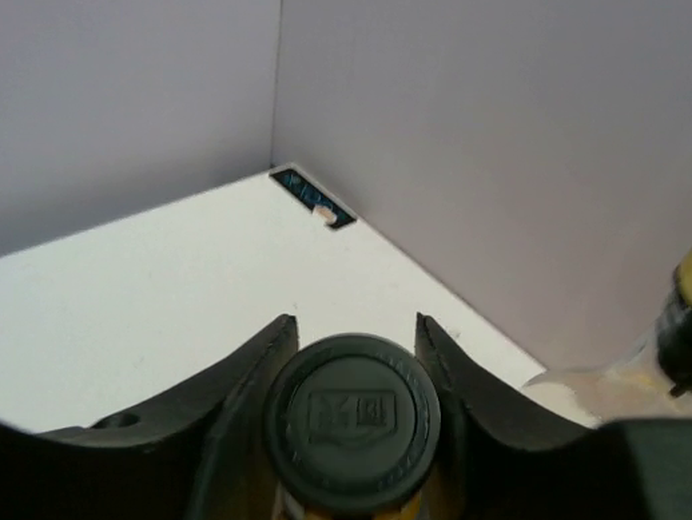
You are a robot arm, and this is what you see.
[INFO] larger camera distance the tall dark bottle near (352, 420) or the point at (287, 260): the point at (287, 260)
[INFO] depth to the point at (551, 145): 360 mm
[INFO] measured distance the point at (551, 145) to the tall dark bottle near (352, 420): 321 mm
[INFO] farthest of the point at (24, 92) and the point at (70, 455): the point at (24, 92)
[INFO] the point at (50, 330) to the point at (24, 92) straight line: 181 mm
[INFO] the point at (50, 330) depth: 382 mm
